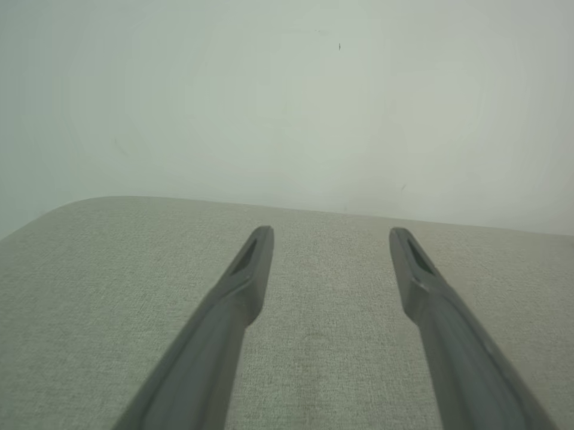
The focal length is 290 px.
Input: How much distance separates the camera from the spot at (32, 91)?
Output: That's 57.9 centimeters.
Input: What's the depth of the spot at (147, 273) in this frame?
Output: Its depth is about 30.0 centimeters.
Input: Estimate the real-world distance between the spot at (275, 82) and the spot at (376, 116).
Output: My estimate is 20.3 centimeters.
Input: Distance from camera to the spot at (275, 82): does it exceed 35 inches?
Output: no
